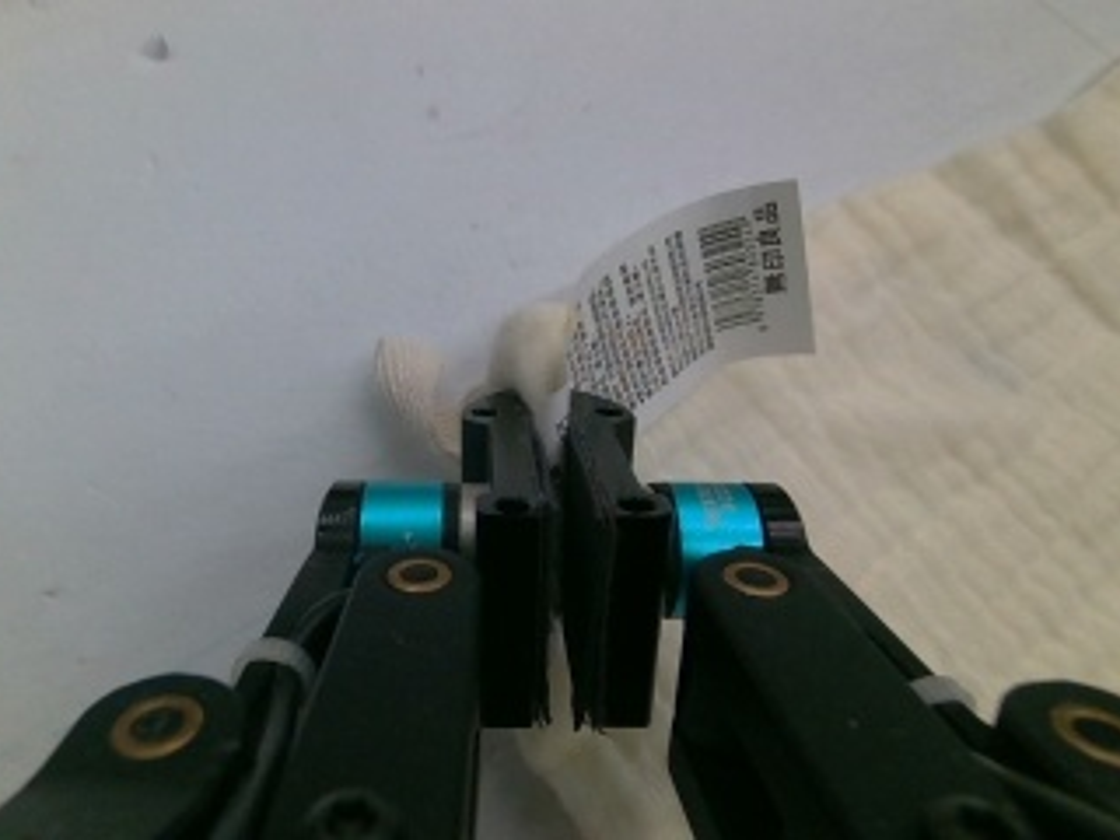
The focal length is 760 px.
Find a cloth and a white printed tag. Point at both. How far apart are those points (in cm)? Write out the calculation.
Cloth: pixel (985, 400), depth ≈ 13.8 cm
White printed tag: pixel (694, 288), depth ≈ 11.7 cm
Offset in the image plane ≈ 6.2 cm
Depth offset = 13.8 - 11.7 = 2.1 cm
Total distance = √(offset in the image plane² + depth offset²) = √(6.2² + 2.1²) = 6.5 cm
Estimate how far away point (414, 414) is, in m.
0.126
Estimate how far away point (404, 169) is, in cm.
15.0
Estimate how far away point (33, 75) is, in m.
0.153
